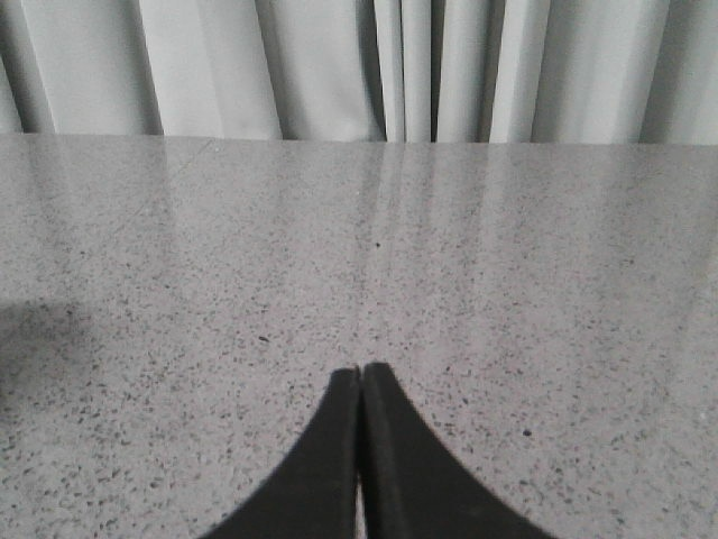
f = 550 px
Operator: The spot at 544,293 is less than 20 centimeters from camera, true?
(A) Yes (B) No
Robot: (B) No
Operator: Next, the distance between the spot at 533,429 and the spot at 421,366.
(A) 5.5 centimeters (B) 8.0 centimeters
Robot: (A) 5.5 centimeters
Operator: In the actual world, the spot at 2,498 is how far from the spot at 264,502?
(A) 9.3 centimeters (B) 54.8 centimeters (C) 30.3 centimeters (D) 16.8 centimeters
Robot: (D) 16.8 centimeters
